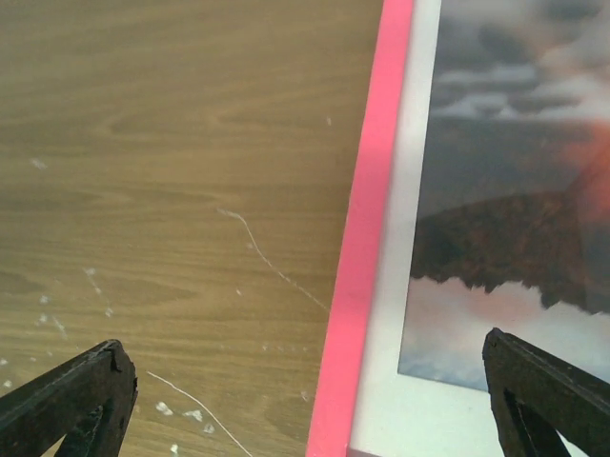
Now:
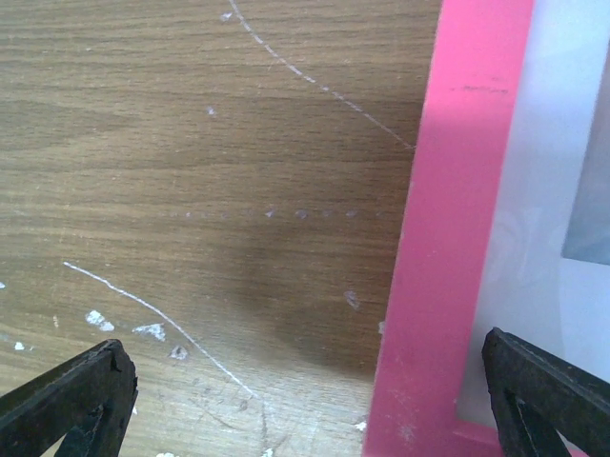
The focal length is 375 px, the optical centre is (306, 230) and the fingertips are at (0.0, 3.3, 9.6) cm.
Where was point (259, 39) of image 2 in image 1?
[265, 258]
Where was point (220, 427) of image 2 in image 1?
out of view
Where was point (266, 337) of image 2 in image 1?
[258, 419]
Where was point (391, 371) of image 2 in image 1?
[318, 430]
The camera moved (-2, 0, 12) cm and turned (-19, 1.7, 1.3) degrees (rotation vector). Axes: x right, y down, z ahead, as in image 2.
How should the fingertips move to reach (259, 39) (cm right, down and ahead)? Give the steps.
Same point in image 1: (265, 258)
Lens distortion: small
With the camera's turn undone = (265, 258) rotated by (19, -1.7, -1.3) degrees = (251, 132)
Parallax in y = 132 - 39 = 93 px
Pixels from centre = 132 - 230 = -98 px
Depth = (focal length * move down - pixels from centre * move ahead) / parallax = (375 * 0 - (-98) * 12) / 93 = (0 - (-1176)) / 93 = 1176 / 93 = 12.6 cm
Right of the camera = (x - centre x) * depth / focal length = (259 - 306) * 12.6 / 375 = -1.6 cm
Down from the camera = (y - centre y) * depth / focal length = (39 - 230) * 12.6 / 375 = -6.4 cm
From the fingertips = (right, down, depth) - fingertips = (-1.6, -6.4, 12.6) - (0.0, 3.3, 9.6) = (-1.6, -9.7, 3.0) cm
Would closing now pinch that exact spot? no
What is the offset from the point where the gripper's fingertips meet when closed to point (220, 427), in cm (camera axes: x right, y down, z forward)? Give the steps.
Same point in image 1: out of view, so can't triangulate
Estimated depth: about 12.4 cm
Right of the camera = (x - centre x) * depth / focal length = (220 - 306) * 12.4 / 375 = -2.8 cm
Down from the camera = (y - centre y) * depth / focal length = (427 - 230) * 12.4 / 375 = 6.5 cm
From the fingertips = (right, down, depth) - fingertips = (-2.8, 6.5, 12.4) - (0.0, 3.3, 9.6) = (-2.8, 3.2, 2.8) cm
Would closing now pinch that exact spot? no
